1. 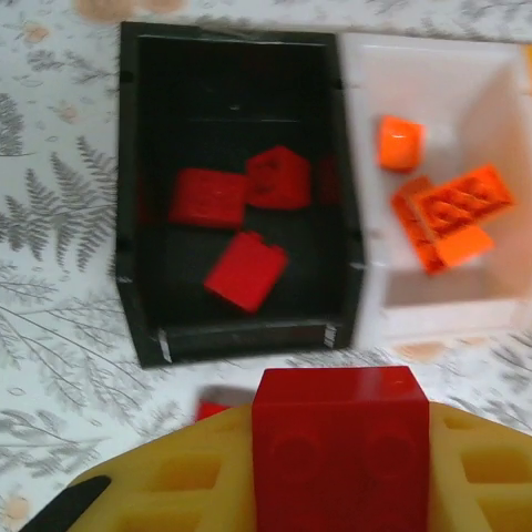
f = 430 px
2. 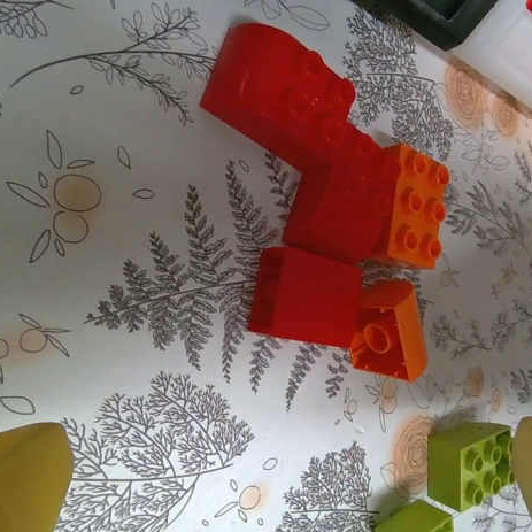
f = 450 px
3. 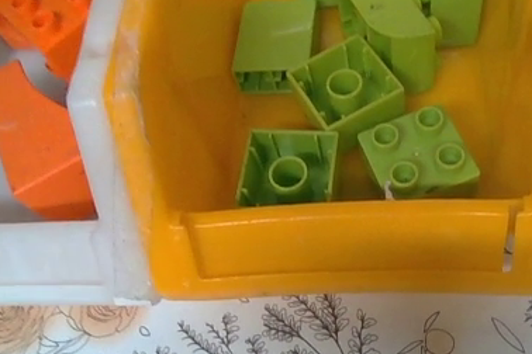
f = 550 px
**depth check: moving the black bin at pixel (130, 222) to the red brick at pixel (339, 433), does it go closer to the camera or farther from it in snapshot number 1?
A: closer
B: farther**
A: closer

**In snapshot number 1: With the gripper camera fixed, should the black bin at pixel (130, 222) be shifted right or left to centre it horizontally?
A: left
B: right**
B: right

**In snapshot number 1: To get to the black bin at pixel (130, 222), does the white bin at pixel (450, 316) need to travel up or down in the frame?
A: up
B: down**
A: up

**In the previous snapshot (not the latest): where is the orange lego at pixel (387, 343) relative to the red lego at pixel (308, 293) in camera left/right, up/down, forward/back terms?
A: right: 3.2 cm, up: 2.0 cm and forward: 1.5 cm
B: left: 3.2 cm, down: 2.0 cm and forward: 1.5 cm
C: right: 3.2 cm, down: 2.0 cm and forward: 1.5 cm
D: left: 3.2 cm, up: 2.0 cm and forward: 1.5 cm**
C: right: 3.2 cm, down: 2.0 cm and forward: 1.5 cm

